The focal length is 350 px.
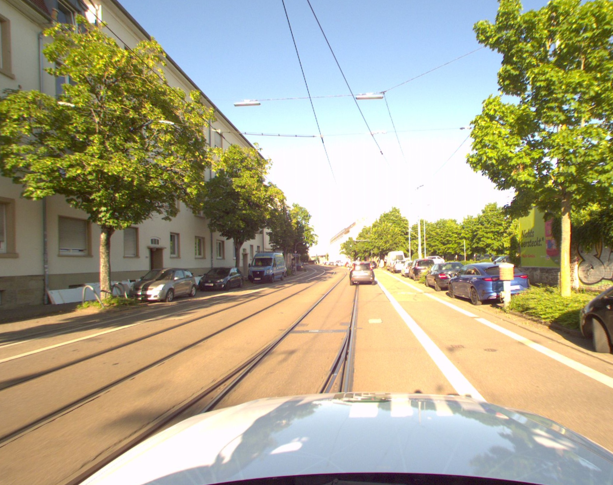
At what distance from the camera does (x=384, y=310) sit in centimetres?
1086

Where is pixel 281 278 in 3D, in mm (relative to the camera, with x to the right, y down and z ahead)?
(-2009, 3289, 32892)

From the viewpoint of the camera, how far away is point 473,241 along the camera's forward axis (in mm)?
69012

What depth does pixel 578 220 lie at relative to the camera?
436 inches

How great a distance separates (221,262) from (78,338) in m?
23.4

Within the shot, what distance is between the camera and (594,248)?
1014 cm

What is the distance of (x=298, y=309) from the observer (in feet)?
38.3

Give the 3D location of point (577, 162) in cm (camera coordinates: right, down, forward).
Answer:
(565, -166, 662)

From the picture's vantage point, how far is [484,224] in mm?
66013

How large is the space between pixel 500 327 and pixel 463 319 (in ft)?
4.40

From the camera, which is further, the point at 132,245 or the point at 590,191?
the point at 132,245

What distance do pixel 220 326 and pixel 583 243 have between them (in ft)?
38.4

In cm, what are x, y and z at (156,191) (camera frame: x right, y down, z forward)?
(-554, -186, 1443)

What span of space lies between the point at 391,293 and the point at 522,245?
6.62 meters

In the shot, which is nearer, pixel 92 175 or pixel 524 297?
pixel 524 297

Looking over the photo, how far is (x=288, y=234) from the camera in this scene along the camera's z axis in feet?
142

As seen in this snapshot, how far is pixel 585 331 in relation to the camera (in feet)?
17.5

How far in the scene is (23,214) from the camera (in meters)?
14.5

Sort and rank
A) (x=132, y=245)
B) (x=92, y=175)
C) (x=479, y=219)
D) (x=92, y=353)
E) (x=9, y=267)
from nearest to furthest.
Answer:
(x=92, y=353) < (x=92, y=175) < (x=9, y=267) < (x=132, y=245) < (x=479, y=219)

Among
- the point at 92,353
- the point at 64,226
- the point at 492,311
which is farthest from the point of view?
the point at 64,226

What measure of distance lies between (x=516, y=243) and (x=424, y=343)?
12323mm

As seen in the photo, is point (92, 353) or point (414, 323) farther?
point (414, 323)

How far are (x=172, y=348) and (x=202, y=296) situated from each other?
13069 mm
